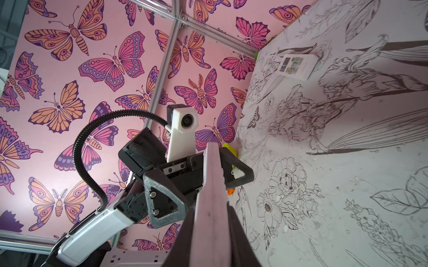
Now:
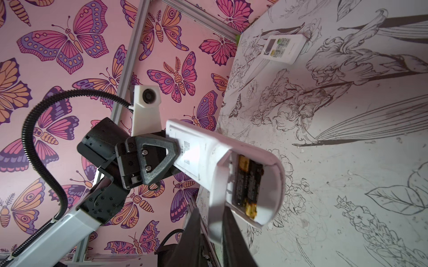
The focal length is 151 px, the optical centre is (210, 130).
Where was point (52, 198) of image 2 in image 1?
[94, 195]
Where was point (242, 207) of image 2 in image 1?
moved
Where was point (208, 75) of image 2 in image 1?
[228, 89]
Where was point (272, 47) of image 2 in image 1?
[287, 64]
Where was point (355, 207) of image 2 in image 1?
[362, 209]
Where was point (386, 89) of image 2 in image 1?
[388, 104]
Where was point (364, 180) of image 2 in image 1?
[369, 184]
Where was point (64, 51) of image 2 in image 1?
[111, 73]
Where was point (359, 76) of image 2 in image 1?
[364, 93]
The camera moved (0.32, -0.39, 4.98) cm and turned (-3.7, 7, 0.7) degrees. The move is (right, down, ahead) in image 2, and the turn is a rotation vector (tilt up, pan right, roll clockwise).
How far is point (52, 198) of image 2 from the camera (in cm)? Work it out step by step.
Match in image 1: (94, 195)
Lens distortion: small
Without the rotation = (94, 195) rotated by (3.7, -7, -0.7) degrees = (66, 192)
Parallax in x = 66 - 52 = 14 px
Pixels from centre = 66 - 210 = -144 px
Depth = (focal length * move right - pixels from centre * move ahead) / parallax = (151 * 0.32 - (-144) * 4.98) / 14 = (48.32 - (-717.12)) / 14 = 765.44 / 14 = 54.7 cm
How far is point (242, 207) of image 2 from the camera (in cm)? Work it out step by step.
Match in image 1: it moved, so can't triangulate
Depth by eye: about 11.6 cm
